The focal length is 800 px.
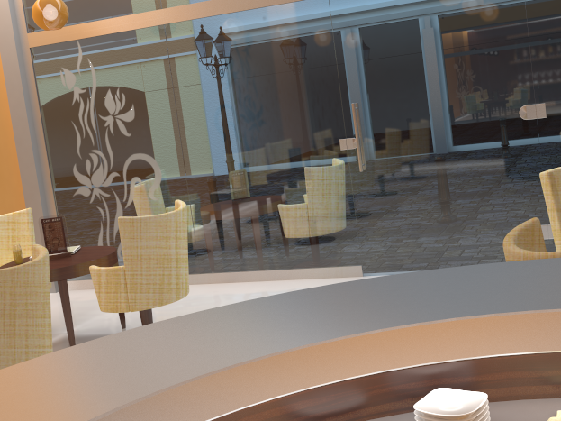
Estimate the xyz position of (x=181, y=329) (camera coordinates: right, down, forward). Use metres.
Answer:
(-0.25, 0.30, 2.06)

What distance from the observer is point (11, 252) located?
7.01m

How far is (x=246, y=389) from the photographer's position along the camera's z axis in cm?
173

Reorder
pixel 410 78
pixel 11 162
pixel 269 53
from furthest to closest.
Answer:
pixel 11 162, pixel 269 53, pixel 410 78

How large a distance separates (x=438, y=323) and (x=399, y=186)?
5.17 meters

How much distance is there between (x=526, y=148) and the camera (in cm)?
647

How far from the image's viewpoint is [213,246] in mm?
7700

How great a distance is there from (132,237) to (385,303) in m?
3.64

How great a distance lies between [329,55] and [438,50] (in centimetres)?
97

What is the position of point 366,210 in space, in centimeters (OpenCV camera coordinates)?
(76, 0, 707)

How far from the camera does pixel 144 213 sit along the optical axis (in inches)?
312

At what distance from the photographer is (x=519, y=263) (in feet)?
7.36

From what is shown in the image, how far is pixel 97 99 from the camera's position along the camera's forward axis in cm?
790

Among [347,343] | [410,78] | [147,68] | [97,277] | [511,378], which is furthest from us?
[147,68]

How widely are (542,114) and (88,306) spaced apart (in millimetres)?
4393

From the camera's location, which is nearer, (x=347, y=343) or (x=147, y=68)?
(x=347, y=343)

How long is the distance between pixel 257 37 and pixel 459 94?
6.23 ft

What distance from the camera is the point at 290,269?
7445 millimetres

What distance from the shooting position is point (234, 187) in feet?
24.6

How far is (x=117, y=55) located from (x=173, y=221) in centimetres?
277

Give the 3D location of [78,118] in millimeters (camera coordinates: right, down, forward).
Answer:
(-2003, -917, 8015)

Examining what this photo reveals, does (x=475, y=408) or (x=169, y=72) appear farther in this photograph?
(x=169, y=72)

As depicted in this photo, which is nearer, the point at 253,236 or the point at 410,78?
the point at 410,78
